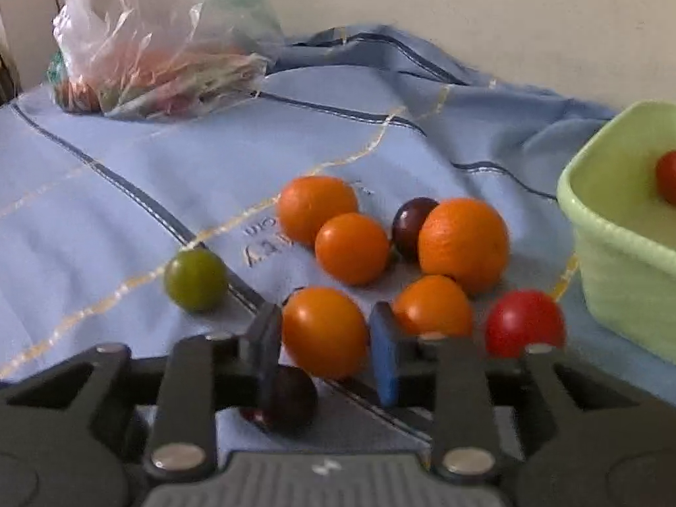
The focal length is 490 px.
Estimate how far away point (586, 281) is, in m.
0.169
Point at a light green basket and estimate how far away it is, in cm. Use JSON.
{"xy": [665, 304], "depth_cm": 13.2}
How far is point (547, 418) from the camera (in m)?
0.064
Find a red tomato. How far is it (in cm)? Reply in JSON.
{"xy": [524, 322], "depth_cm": 14.7}
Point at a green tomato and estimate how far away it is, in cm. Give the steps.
Pixel: (195, 279)
Edge pixels: (174, 257), (221, 305)
Size in pixels = sqrt((221 - 174)**2 + (305 - 257)**2) = 67 px
Actual size ~ 2.8 cm
Depth = focal length * actual size / size in pixels = 490 * 2.8 / 67 = 20.5 cm
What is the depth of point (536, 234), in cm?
22.1
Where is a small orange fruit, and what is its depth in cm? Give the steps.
Pixel: (325, 331)
Edge pixels: (325, 287), (325, 378)
Size in pixels = 378 - 287 = 91 px
Actual size ~ 3.0 cm
Depth = focal length * actual size / size in pixels = 490 * 3.0 / 91 = 16.2 cm
